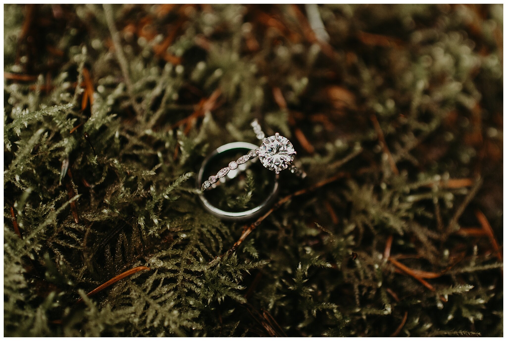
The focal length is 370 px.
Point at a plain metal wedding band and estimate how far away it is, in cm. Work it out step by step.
Pixel: (226, 213)
Endpoints: (214, 150), (252, 217)
Size in the image = √((252 - 214)² + (217 - 150)²) = 77 px
True size ≈ 2.0 cm
Depth = focal length · true size / size in the image = 370 · 2.0 / 77 = 9.6 cm
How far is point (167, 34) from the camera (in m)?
0.119
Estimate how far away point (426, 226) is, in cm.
10.5
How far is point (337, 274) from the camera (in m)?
0.096
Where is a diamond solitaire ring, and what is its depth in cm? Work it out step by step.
Pixel: (267, 155)
Endpoints: (202, 183), (293, 147)
Size in the image = √((293 - 202)² + (183 - 147)²) = 98 px
True size ≈ 2.4 cm
Depth = focal length · true size / size in the image = 370 · 2.4 / 98 = 9.1 cm
